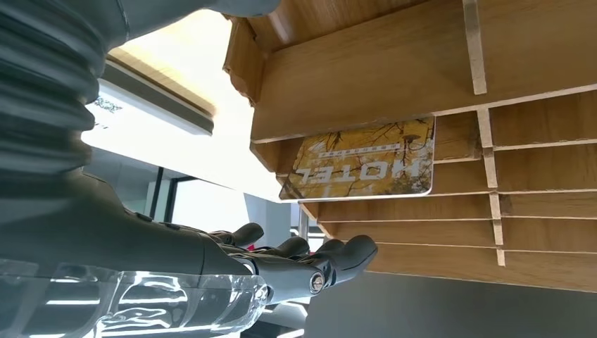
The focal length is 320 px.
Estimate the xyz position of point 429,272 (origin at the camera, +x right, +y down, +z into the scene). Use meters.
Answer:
(0.087, 0.070, 0.208)

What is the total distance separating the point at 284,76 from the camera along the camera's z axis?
153mm

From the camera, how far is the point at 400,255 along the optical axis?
0.218 m

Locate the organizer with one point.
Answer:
(436, 70)

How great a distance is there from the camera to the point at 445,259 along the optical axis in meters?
0.204

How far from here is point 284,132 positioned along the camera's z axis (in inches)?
5.50

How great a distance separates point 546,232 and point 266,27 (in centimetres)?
17.5

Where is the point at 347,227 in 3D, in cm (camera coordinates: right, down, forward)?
(3.4, 4.1, 21.4)

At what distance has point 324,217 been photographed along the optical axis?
202 mm

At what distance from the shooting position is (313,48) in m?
0.149

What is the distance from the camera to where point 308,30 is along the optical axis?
0.495 ft

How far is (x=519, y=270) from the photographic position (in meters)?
0.182

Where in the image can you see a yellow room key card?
(365, 158)
